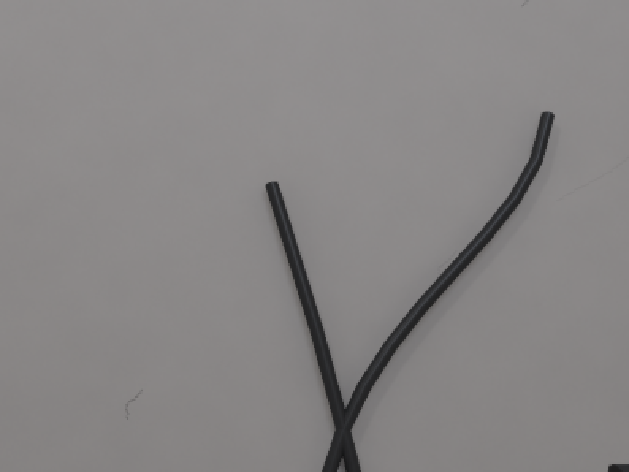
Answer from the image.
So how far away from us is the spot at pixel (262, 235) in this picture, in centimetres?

30.0 cm.

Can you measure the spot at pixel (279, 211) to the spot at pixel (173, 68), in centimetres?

8.3 cm.

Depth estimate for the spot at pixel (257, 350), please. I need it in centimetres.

28.5 cm.

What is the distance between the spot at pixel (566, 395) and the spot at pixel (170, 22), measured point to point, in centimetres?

23.4 cm.

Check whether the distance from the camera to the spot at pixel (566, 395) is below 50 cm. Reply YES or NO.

YES.

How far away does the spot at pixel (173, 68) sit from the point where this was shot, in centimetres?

31.8 cm.

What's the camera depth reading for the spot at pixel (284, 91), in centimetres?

32.0 cm.

